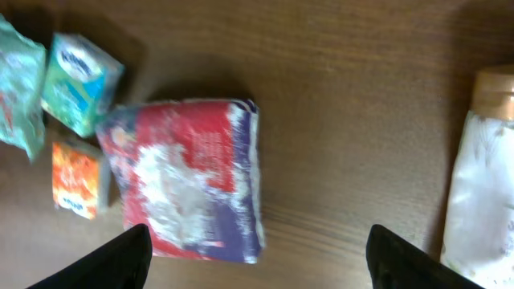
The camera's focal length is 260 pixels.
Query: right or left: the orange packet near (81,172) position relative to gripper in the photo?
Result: left
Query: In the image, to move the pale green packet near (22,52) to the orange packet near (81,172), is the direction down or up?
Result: down
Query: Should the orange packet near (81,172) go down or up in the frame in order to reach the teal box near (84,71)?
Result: up
